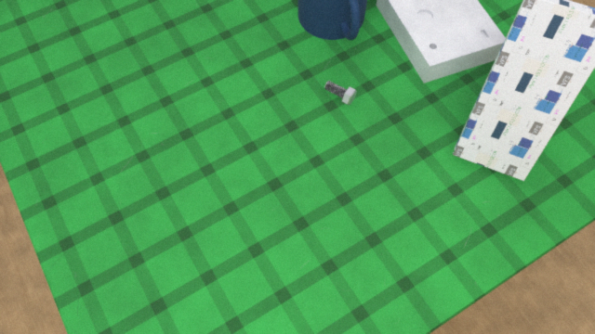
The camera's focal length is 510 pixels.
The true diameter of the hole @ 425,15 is 0.8 inches.
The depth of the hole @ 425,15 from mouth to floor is 0.2 inches.
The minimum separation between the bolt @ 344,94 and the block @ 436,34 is 3.3 inches.
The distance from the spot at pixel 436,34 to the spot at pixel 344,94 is 5.3 inches.
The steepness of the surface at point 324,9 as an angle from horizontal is 90 degrees.
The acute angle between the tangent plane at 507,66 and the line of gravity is 22 degrees.
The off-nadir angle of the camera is 28 degrees.
